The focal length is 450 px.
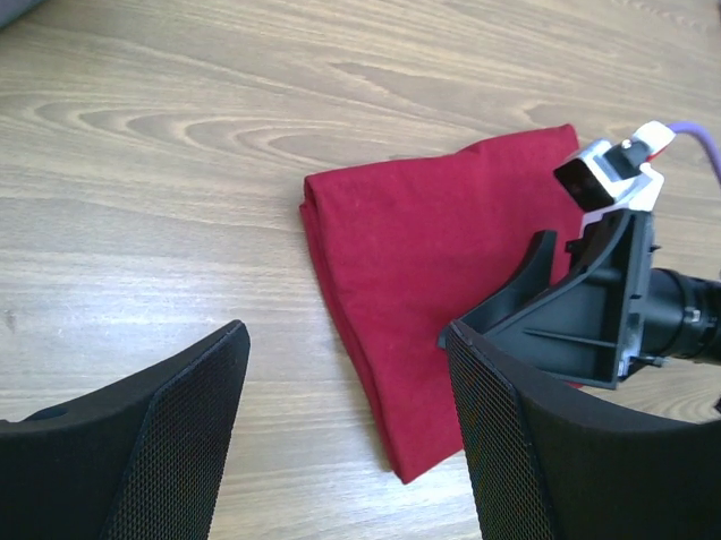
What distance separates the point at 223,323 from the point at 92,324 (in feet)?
0.247

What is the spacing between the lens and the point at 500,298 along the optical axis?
0.316m

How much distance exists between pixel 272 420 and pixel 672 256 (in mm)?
423

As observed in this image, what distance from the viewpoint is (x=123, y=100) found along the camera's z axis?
11.57 inches

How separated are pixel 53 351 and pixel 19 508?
0.781 feet

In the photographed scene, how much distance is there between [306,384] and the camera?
0.297 meters

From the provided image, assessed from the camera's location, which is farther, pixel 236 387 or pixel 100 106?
pixel 100 106

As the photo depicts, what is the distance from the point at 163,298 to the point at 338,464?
6.18 inches

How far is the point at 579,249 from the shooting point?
0.998 feet

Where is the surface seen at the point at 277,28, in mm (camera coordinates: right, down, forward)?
(-65, -187, 344)

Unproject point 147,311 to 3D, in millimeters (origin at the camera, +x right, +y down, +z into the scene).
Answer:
(-131, 26, 273)

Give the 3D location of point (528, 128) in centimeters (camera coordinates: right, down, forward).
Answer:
(15.7, -13.2, 41.3)

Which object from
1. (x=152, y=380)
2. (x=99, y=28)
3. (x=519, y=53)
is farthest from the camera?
(x=519, y=53)

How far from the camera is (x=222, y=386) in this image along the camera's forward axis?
0.124 m

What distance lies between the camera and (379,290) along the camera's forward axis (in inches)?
12.30

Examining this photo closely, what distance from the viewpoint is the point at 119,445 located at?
7.3 cm

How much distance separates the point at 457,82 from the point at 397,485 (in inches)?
13.18

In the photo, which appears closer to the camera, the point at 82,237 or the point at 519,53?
the point at 82,237

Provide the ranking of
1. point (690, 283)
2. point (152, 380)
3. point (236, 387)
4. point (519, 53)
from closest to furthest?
1. point (152, 380)
2. point (236, 387)
3. point (690, 283)
4. point (519, 53)

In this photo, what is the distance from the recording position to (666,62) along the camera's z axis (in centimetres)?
50.7

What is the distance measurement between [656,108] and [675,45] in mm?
103

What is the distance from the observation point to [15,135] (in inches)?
10.58
